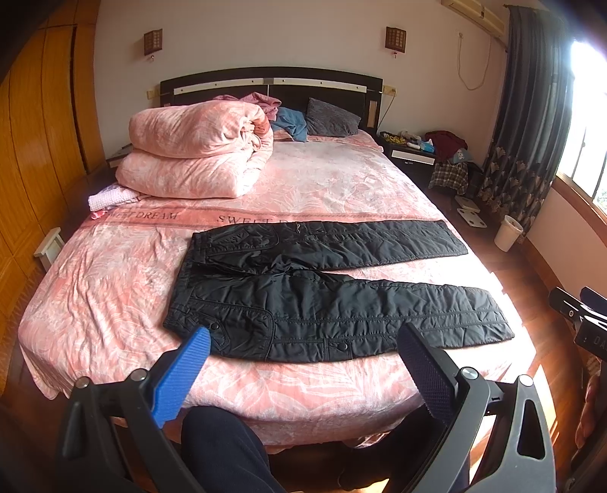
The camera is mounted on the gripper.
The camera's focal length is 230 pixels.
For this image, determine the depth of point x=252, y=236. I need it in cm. 67.5 cm.
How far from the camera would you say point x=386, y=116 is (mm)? 1802 mm.
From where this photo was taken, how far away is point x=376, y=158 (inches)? 54.8 in.
